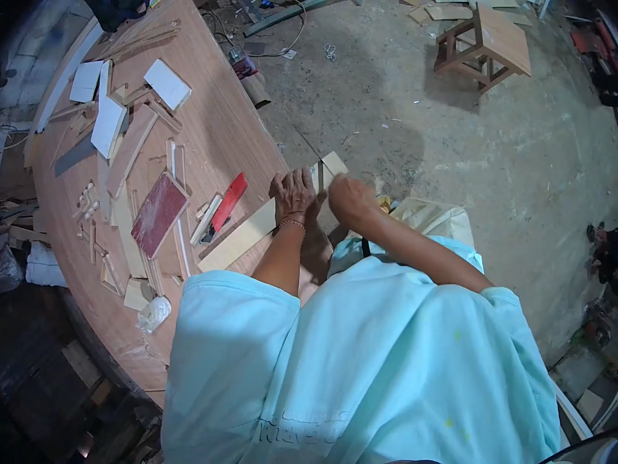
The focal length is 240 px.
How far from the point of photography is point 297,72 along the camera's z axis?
1.07 meters

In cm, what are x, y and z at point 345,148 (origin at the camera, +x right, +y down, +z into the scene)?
(18.8, -43.5, 117.1)

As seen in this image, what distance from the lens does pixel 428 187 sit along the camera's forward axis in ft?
3.87

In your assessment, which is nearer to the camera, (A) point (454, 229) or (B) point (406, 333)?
(B) point (406, 333)

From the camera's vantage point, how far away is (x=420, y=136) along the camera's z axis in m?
1.11

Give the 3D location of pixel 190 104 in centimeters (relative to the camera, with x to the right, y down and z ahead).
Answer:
(-28.0, -30.0, 44.7)

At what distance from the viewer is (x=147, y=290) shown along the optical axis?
0.57 metres

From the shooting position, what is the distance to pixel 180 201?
0.47 metres

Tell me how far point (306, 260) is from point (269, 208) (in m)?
0.13

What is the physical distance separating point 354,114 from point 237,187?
0.91m

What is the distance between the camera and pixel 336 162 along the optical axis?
1.461 feet

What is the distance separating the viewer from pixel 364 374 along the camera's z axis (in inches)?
5.76

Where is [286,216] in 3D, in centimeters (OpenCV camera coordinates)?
(-4.5, -3.1, 46.2)

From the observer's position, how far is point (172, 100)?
42.9 cm

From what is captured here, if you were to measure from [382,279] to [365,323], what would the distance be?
0.06 metres

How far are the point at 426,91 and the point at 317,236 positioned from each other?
115.5 centimetres

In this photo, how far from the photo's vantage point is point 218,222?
0.49m

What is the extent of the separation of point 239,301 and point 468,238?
0.59 meters

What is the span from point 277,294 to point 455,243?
1.185 feet
